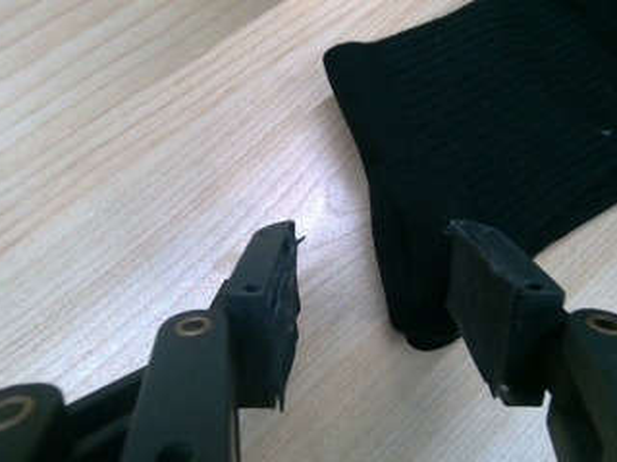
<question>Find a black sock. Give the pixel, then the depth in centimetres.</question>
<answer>(542, 106), 14.0 cm</answer>
